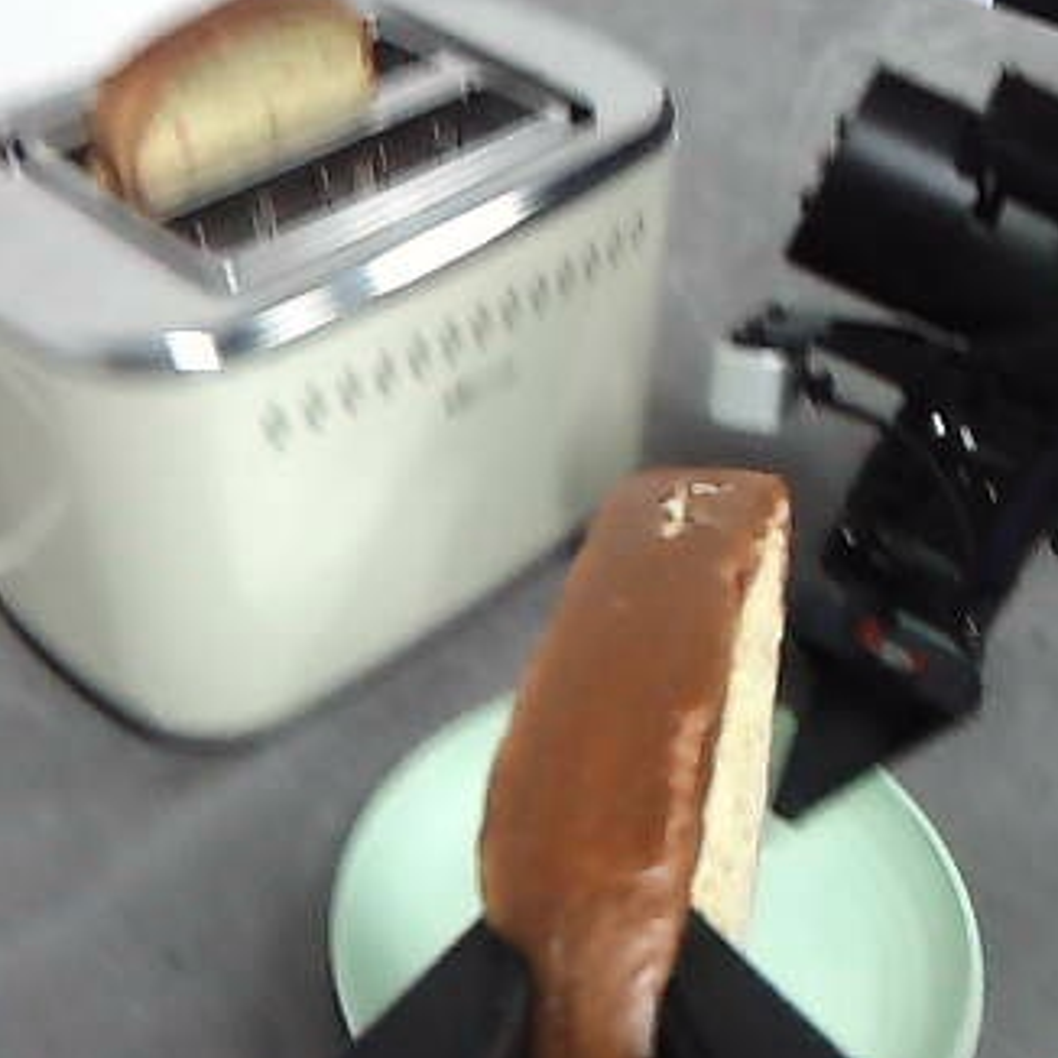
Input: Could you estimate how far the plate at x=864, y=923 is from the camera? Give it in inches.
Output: 18.9
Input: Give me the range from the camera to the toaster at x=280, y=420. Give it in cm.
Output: 42.2
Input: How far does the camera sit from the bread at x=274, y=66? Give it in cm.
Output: 43.8
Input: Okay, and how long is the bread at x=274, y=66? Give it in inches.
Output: 3.6
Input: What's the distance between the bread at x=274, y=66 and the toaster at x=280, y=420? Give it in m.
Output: 0.108
